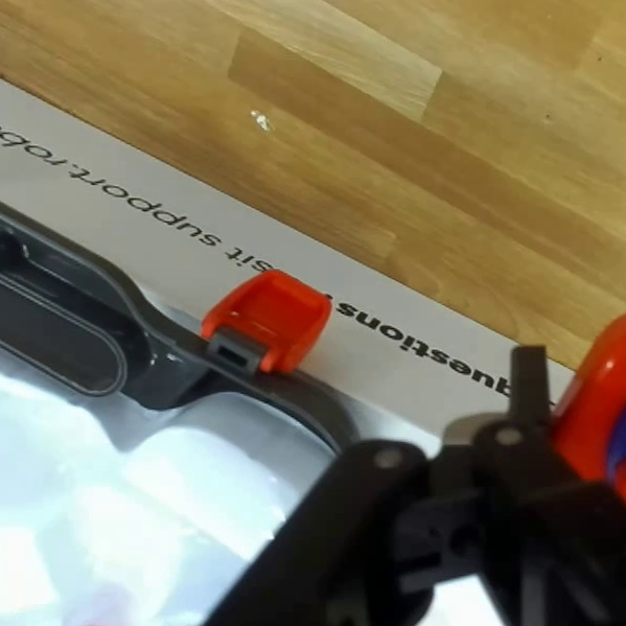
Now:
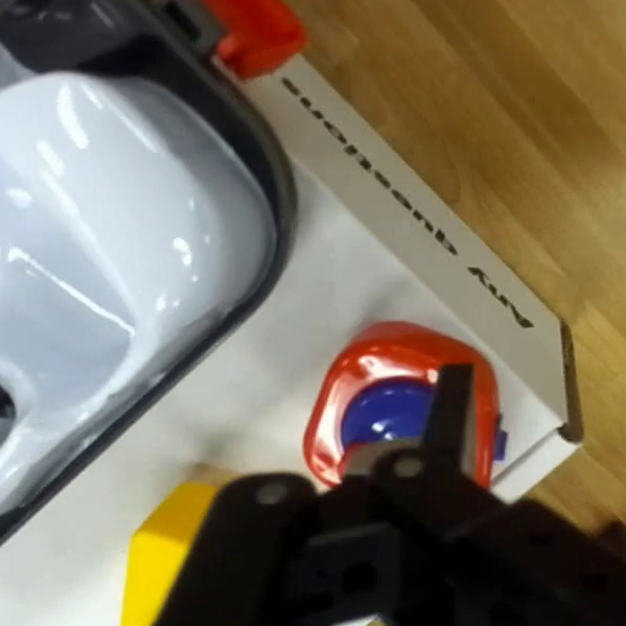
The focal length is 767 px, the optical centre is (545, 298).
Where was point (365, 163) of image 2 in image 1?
[421, 348]
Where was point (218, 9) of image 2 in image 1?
[257, 327]
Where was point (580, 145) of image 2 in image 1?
[604, 257]
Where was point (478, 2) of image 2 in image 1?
[478, 172]
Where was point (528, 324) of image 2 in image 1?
hidden
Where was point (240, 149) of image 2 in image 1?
[302, 423]
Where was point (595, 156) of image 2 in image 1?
[621, 262]
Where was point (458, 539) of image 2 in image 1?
on the gripper
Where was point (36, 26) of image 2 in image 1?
[145, 382]
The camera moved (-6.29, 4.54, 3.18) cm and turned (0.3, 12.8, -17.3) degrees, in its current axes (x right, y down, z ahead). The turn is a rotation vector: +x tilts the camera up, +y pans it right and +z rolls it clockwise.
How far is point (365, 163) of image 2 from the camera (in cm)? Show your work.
Match in image 1: (421, 348)
Lens distortion: small
Without the rotation = (421, 348) rotated by (-0.3, -12.8, 17.3) degrees = (227, 287)
Shift in x = 227 - 365 = -138 px
Pixels from centre = 227 - 545 = -318 px
Depth = (focal length * move right - pixels from centre * move ahead) / shift = (767 * (-6.29) - (-318) * 3.18) / (-138) = (-4824.43 - (-1011.24)) / (-138) = -3813.19 / (-138) = 27.6 cm
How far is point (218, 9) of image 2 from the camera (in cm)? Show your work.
Match in image 1: (257, 327)
Lens distortion: small
Without the rotation = (257, 327) rotated by (-0.3, -12.8, 17.3) degrees = (47, 209)
Shift in y = 209 - 9 = 200 px
Pixels from centre = 209 - 298 = -89 px
Depth = (focal length * move down - pixels from centre * move ahead) / shift = (767 * 4.54 - (-89) * 3.18) / 200 = (3482.18 - (-283.02)) / 200 = 3765.2 / 200 = 18.8 cm
